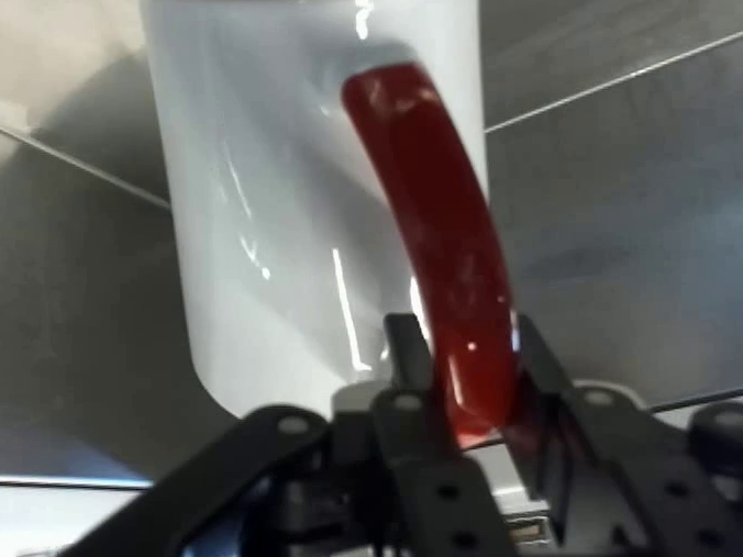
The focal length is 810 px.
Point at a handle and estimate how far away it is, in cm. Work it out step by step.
Pixel: (451, 193)
Edge pixels: (410, 261), (496, 232)
Size in pixels = √((496 − 410)² + (261 − 232)²) = 91 px
True size ≈ 1.6 cm
Distance from the camera = focal length × true size ÷ size in pixels = 810 × 1.6 ÷ 91 = 14.2 cm
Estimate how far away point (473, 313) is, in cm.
14.1
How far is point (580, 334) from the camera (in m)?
0.340
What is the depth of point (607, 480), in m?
0.102
